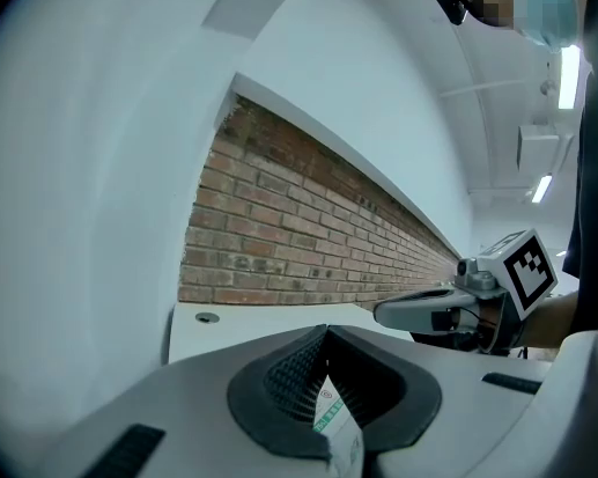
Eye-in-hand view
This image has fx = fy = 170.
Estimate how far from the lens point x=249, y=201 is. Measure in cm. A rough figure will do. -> 59 cm
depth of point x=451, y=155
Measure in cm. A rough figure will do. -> 149 cm
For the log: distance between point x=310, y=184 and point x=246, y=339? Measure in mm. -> 604 mm
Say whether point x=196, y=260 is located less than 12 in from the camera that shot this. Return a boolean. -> false
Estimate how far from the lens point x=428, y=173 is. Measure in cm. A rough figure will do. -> 107 cm
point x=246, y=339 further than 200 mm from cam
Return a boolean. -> true
